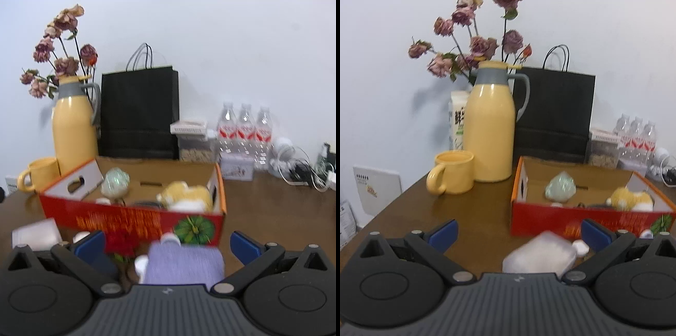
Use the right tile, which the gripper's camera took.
How far away does the spot at x=610, y=87 sit from the point where this was shot? Use cm. Just the number. Answer: 60.8
How far away does the red cardboard box at x=556, y=219 sit from the point where this was shot? Use cm. Just the number. Answer: 28.6
How far away does the pale green ball at x=559, y=185 sit from the point where this was shot? Use cm. Just the number. Answer: 40.2
How far away does the yellow mug at x=454, y=171 sit from the point where this was shot? Use cm. Just the number. Answer: 42.1
